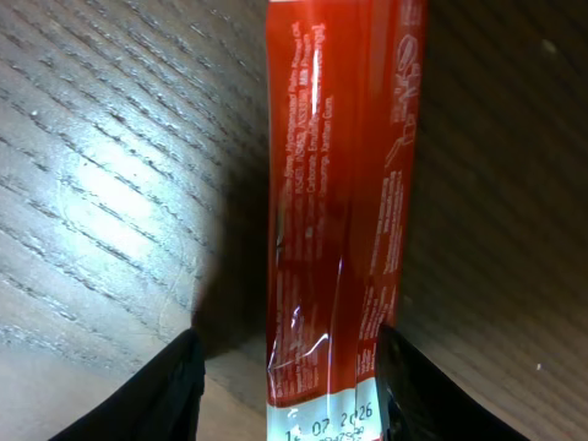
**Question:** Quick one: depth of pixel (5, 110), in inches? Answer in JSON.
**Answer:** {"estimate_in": 2.9}

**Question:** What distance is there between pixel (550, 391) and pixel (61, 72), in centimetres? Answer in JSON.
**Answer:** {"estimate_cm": 13.8}

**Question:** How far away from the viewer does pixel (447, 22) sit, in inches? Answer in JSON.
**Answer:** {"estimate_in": 2.8}

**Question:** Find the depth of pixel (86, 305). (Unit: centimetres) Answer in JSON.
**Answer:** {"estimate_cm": 9.1}

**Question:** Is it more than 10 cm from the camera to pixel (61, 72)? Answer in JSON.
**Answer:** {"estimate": false}

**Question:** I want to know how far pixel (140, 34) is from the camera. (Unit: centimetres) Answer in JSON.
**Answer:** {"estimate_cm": 7.0}

